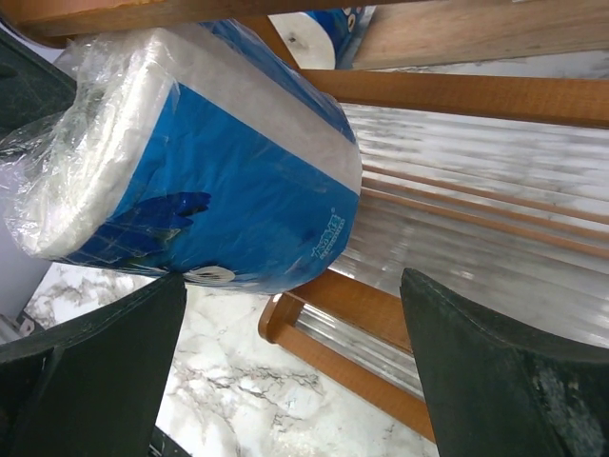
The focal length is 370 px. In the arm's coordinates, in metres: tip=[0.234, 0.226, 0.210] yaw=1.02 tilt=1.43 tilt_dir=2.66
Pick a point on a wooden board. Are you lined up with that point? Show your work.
Wooden board: pixel (436, 32)
Where the gripper would land if lowered vertically: (329, 307)
Error right in the image ≈ 0.091 m
Error up in the image ≈ 0.352 m
Image right, in the arm's axes = (cos(yaw), sin(yaw)) = (cos(1.02), sin(1.02)) = (0.523, 0.852)
Image up, in the arm's axes = (-sin(yaw), cos(yaw)) = (-0.852, 0.523)
Move = error right * image right + error up * image up = 0.091 * (0.523, 0.852) + 0.352 * (-0.852, 0.523) = (-0.252, 0.262) m
Target = tip + move = (0.234, 0.226) + (-0.252, 0.262) = (-0.018, 0.488) m
Distance to move = sqrt((-0.252)^2 + 0.262^2) = 0.364 m
Lined up (within 0.02 m)? 0.364 >= 0.02, so no
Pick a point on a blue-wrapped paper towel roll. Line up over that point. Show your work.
Blue-wrapped paper towel roll: pixel (195, 161)
Where the gripper would land if lowered vertically: (329, 307)
Error right in the image ≈ 0.002 m
Error up in the image ≈ 0.013 m
Image right, in the arm's axes = (cos(yaw), sin(yaw)) = (cos(1.02), sin(1.02)) = (0.523, 0.852)
Image up, in the arm's axes = (-sin(yaw), cos(yaw)) = (-0.852, 0.523)
Move = error right * image right + error up * image up = 0.002 * (0.523, 0.852) + 0.013 * (-0.852, 0.523) = (-0.010, 0.009) m
Target = tip + move = (0.234, 0.226) + (-0.010, 0.009) = (0.224, 0.235) m
Distance to move = sqrt((-0.010)^2 + 0.009^2) = 0.013 m
Lined up before moving (within 0.02 m)? 0.013 < 0.02, so yes
